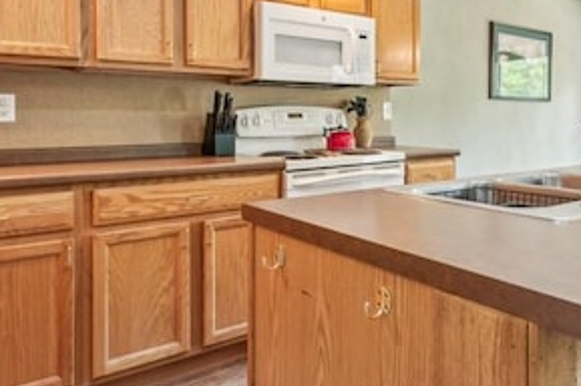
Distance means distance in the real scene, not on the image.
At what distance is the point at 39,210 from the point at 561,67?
463cm

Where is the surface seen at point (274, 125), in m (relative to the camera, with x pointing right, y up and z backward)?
(-0.07, 0.40, -3.15)

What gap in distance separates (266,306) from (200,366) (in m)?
1.52

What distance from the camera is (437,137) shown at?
4161 mm

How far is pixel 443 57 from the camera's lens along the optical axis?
13.4ft

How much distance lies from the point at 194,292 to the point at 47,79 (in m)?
1.18

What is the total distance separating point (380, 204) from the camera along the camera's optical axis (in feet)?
4.25

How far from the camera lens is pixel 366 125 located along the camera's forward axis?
3.53 m

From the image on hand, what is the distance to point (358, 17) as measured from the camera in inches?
124

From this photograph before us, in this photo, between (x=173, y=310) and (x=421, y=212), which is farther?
(x=173, y=310)

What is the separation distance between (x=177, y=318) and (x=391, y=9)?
2.22 metres

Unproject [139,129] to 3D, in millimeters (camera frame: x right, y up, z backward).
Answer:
(-744, 345, -2891)

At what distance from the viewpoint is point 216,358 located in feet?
8.88

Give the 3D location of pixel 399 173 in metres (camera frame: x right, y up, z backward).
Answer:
(0.66, 0.12, -3.15)

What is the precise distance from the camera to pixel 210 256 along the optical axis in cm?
253

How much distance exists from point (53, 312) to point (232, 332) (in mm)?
757

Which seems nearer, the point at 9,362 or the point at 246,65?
the point at 9,362

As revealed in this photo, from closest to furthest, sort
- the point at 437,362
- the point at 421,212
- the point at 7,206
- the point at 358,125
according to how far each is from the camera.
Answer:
1. the point at 437,362
2. the point at 421,212
3. the point at 7,206
4. the point at 358,125

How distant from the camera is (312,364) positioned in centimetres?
113

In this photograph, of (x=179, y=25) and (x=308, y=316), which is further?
(x=179, y=25)

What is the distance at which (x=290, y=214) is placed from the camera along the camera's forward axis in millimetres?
1186

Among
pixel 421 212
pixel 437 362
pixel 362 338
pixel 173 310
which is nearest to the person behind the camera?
pixel 437 362

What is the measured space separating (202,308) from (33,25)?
1380 millimetres
